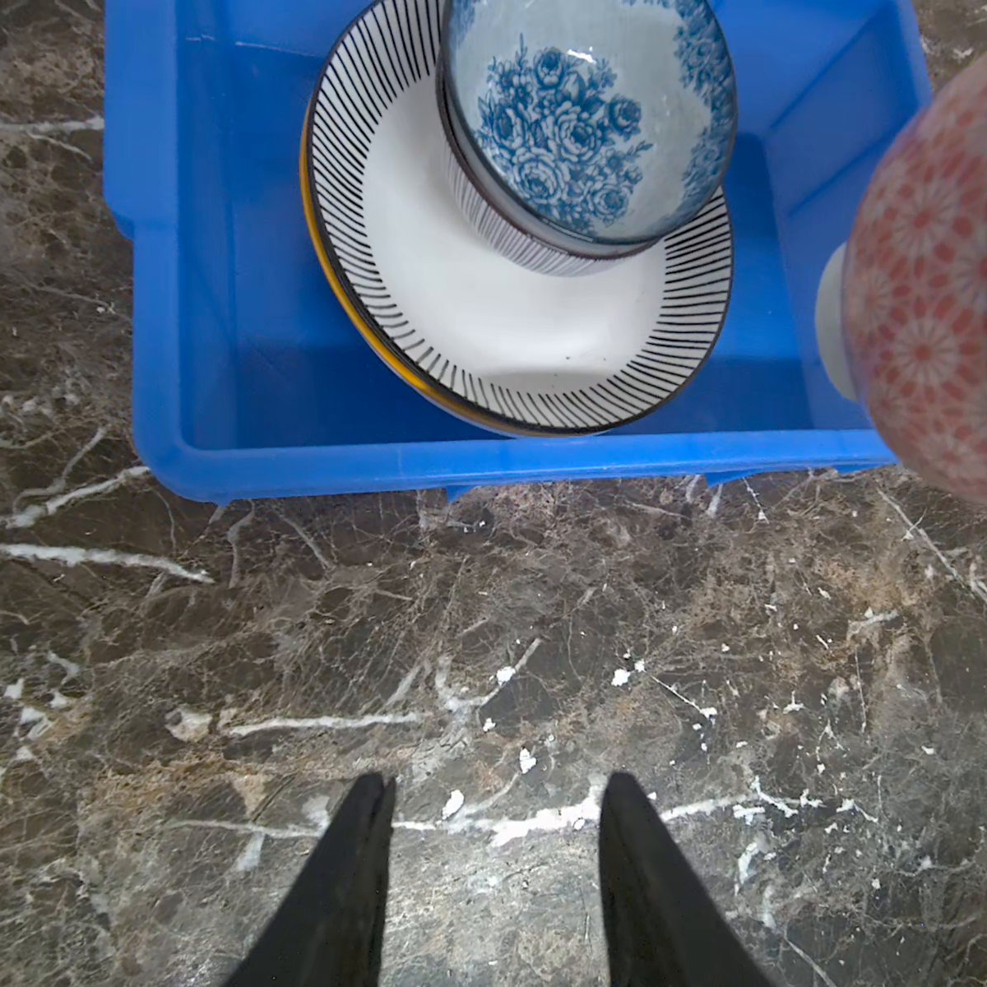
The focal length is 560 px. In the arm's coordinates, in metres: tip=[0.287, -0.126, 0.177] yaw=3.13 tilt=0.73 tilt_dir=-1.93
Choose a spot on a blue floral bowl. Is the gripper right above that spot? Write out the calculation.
Blue floral bowl: at (586, 100)
Where the gripper would land: (380, 694)
Gap right in the image ≈ 0.073 m
Gap up in the image ≈ 0.242 m
Image right, in the arm's axes = (cos(yaw), sin(yaw)) = (cos(3.13), sin(3.13)) = (-1.000, 0.012)
Image up, in the arm's axes = (-sin(yaw), cos(yaw)) = (-0.012, -1.000)
Move = gap right * image right + gap up * image up = 0.073 * (-1.000, 0.012) + 0.242 * (-0.012, -1.000) = (-0.076, -0.241) m
Target = tip + move = (0.287, -0.126) + (-0.076, -0.241) = (0.211, -0.367) m
Distance to move = sqrt((-0.076)^2 + (-0.241)^2) = 0.253 m
Lined up (within 0.02 m)? 0.253 >= 0.02, so no
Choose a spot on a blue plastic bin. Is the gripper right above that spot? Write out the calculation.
Blue plastic bin: at (273, 409)
Where the gripper would land: (380, 694)
Gap right in the image ≈ -0.053 m
Gap up in the image ≈ 0.120 m
Image right, in the arm's axes = (cos(yaw), sin(yaw)) = (cos(3.13), sin(3.13)) = (-1.000, 0.012)
Image up, in the arm's axes = (-sin(yaw), cos(yaw)) = (-0.012, -1.000)
Move = gap right * image right + gap up * image up = -0.053 * (-1.000, 0.012) + 0.120 * (-0.012, -1.000) = (0.052, -0.121) m
Target = tip + move = (0.287, -0.126) + (0.052, -0.121) = (0.339, -0.247) m
Distance to move = sqrt(0.052^2 + (-0.121)^2) = 0.132 m
Lined up (within 0.02 m)? 0.132 >= 0.02, so no
